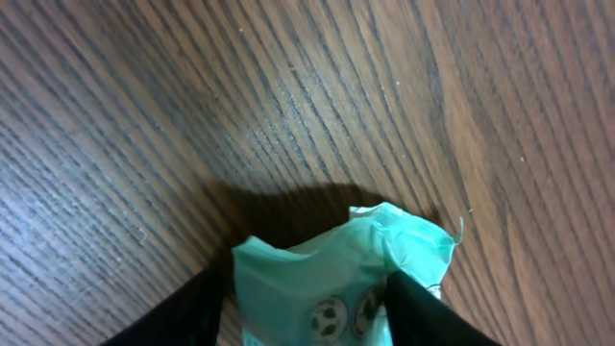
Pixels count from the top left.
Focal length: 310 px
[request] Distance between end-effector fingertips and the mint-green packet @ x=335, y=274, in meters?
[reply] 0.014 meters
